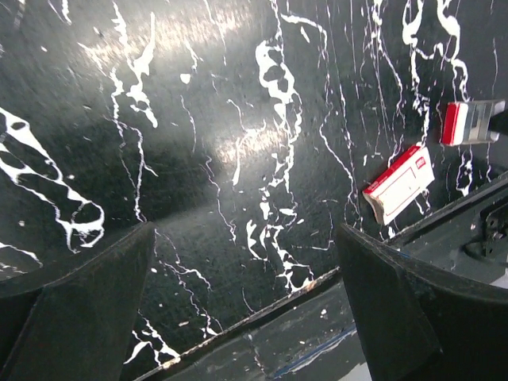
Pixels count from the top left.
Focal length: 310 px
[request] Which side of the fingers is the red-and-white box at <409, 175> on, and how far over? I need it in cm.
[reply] 14.6 centimeters right
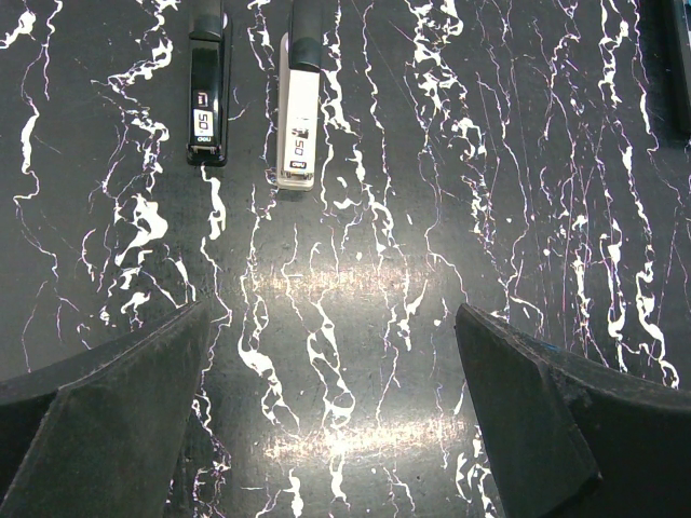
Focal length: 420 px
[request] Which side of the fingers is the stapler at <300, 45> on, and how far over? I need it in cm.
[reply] 2.8 centimeters left
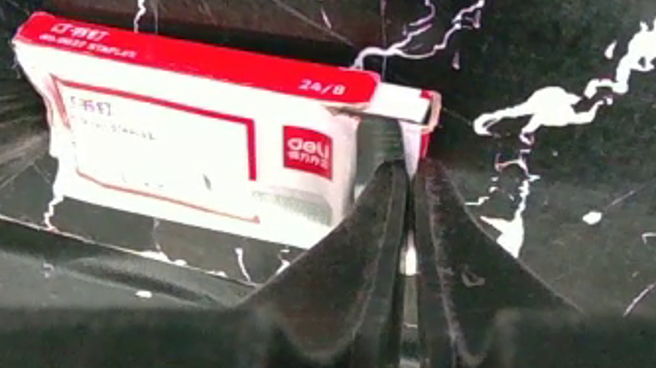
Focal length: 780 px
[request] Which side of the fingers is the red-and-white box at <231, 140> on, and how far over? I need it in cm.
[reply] 3.4 centimeters left
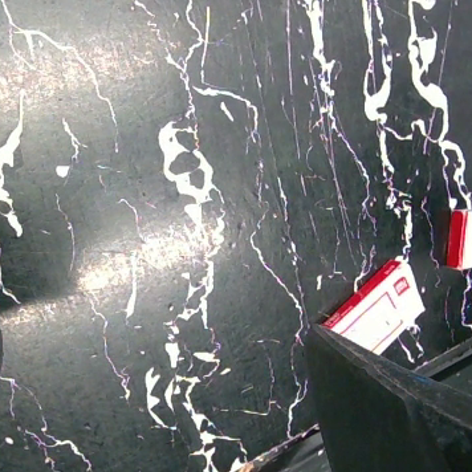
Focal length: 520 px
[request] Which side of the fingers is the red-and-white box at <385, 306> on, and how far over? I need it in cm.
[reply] 14.0 centimeters right
